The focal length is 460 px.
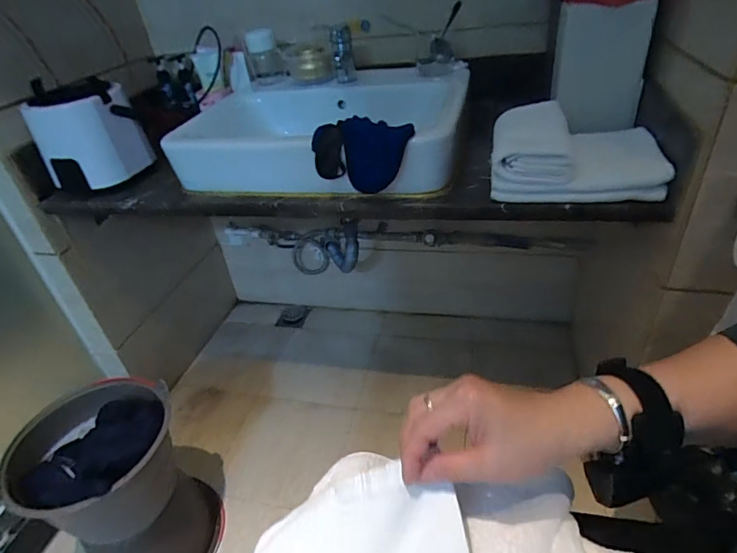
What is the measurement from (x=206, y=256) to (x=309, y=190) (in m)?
0.879

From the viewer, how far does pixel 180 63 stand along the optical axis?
1.140 meters

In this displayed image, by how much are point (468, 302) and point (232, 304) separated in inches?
32.60

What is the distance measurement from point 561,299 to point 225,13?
3.936 ft

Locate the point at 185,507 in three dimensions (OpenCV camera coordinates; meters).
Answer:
(-0.396, 0.498, 0.986)

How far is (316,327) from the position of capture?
1505mm

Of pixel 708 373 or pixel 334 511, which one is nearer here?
pixel 708 373

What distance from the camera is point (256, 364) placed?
1.428 metres

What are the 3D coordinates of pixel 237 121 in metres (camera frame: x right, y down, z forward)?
(-0.295, -0.351, 1.032)

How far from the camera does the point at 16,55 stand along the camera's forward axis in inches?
32.71

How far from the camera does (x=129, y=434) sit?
0.810 m

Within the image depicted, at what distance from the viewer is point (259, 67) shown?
1.094m

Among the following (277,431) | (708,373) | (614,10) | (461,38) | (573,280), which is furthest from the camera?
(573,280)

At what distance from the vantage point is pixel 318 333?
1479 millimetres

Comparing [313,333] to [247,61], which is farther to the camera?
[313,333]

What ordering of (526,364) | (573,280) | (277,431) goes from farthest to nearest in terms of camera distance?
1. (526,364)
2. (573,280)
3. (277,431)

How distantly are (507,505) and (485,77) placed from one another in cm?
93.7

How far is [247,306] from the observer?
1.651 m

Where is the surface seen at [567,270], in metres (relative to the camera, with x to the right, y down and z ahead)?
(0.570, -0.017, 1.311)

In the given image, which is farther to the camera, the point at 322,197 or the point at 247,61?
the point at 247,61

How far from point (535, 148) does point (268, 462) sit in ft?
3.070

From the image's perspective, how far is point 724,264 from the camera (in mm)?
650

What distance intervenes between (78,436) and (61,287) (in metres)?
0.362
